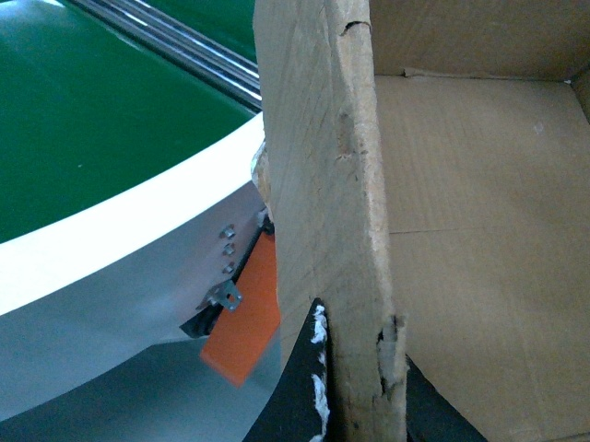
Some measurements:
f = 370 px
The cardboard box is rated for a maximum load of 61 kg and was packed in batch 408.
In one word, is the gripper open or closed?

Closed

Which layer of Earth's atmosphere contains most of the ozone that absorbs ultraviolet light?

The stratosphere contains most of Earth's ozone.

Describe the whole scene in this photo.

An open, empty-looking cardboard box fills the right side, with the dark tips of a gripper at the bottom edge of the view. On the left is a green surface with a curved white and metallic edge, resembling a conveyor. A flat orange piece hangs beneath that edge, above a plain grey floor.

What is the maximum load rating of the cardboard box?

61 kg

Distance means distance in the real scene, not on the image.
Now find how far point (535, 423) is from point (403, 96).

25.8cm

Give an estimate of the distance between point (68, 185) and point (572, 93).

53.4cm

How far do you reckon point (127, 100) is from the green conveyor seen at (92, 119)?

5.1cm

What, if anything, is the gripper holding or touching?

The gripper is against the wall of an open cardboard box, which passes between its dark fingers.

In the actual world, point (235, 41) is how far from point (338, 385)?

58.4cm

